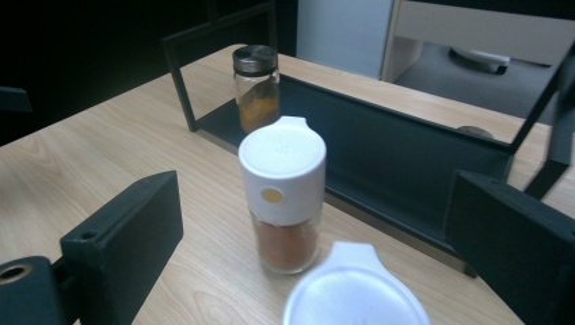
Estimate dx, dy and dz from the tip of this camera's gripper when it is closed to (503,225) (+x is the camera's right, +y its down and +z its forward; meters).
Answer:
(0.045, 0.009, -0.039)

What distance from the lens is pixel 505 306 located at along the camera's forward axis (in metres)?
0.279

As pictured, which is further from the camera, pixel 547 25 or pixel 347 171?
pixel 547 25

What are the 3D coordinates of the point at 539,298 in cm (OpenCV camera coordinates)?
(5.6, 3.0, 6.5)

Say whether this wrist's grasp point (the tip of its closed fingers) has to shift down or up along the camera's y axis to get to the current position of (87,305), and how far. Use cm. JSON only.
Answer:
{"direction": "down", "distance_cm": 2.3}

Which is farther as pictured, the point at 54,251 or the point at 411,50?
the point at 411,50

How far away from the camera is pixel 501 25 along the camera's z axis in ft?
4.190

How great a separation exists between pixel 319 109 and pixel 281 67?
8.77 inches

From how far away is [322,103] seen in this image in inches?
22.01

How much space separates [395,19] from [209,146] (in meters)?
1.461

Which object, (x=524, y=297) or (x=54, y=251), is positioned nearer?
(x=524, y=297)

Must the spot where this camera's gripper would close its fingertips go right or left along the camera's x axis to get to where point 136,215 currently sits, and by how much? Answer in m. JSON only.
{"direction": "left", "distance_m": 0.044}

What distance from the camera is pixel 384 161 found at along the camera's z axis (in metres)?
0.427

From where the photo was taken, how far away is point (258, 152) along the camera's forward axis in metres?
0.238

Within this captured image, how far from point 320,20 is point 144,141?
5.760 ft

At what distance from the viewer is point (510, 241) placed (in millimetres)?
72

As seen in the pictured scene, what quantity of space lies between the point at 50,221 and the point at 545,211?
49.8 centimetres

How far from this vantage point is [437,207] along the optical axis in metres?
0.359

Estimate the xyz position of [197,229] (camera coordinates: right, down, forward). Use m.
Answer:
(-0.115, 0.085, 0.376)

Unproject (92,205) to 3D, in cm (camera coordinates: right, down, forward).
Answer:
(-27.2, 5.9, 41.0)

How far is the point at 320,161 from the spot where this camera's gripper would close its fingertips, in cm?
12.0

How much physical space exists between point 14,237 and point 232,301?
0.975 ft

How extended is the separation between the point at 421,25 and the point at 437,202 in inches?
57.37

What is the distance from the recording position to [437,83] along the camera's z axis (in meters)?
2.009

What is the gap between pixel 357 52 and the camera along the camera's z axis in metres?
1.908

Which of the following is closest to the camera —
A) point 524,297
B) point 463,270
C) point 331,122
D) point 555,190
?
point 524,297

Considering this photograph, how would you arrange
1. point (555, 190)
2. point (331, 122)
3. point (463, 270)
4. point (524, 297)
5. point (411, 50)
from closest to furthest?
point (524, 297) → point (463, 270) → point (555, 190) → point (331, 122) → point (411, 50)
